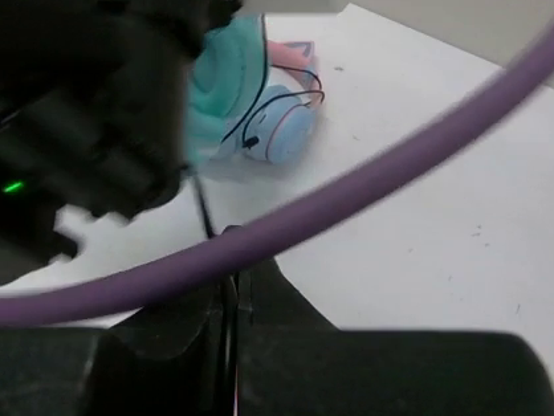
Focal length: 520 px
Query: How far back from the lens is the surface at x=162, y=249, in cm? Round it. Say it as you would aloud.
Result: Fifty centimetres
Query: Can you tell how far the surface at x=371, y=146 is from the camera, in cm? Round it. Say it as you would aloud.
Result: Sixty-one centimetres
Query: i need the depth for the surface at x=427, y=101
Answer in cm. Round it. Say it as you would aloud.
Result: Sixty-seven centimetres
